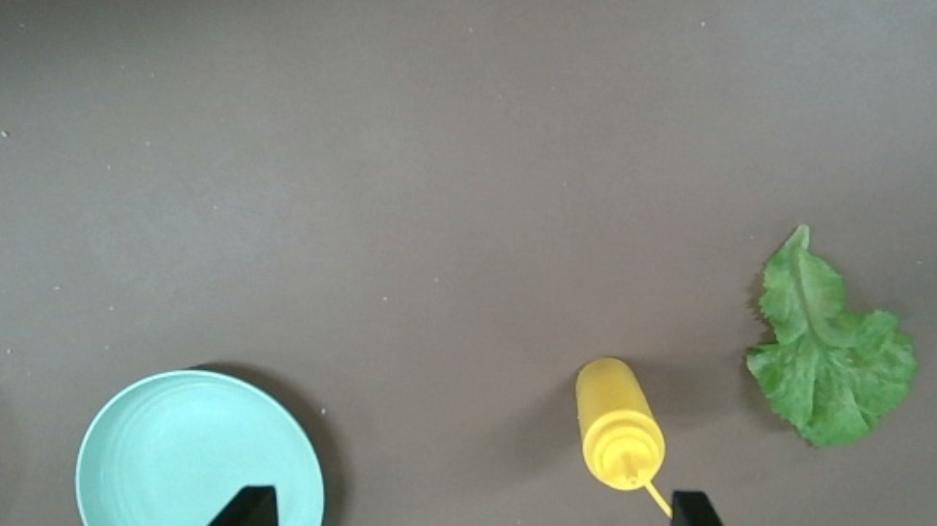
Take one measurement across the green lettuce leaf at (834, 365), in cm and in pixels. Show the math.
True span ≈ 13.6 cm
Endpoints: (762, 291), (883, 414)
Span in pixels = √((883 - 762)² + (414 - 291)²) = 173 px
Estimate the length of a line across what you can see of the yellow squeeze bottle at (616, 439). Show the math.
True span ≈ 4.8 cm
Endpoints: (580, 444), (663, 434)
Span in pixels = √((663 - 580)² + (444 - 434)²) = 84 px
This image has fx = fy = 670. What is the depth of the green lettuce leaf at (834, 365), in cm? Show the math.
Depth = focal length · true span / span in pixels = 670 · 13.6 / 173 = 52.7 cm
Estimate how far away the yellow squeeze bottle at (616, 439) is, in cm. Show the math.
Depth = focal length · true span / span in pixels = 670 · 4.8 / 84 = 38.3 cm
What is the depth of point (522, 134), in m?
0.506
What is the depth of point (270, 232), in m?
0.522
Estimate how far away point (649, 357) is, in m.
0.523
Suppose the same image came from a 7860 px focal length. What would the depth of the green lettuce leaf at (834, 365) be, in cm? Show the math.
Depth = focal length · true span / span in pixels = 7860 · 13.6 / 173 = 617.9 cm
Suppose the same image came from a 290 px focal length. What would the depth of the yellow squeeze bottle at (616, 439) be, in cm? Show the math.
Depth = focal length · true span / span in pixels = 290 · 4.8 / 84 = 16.6 cm
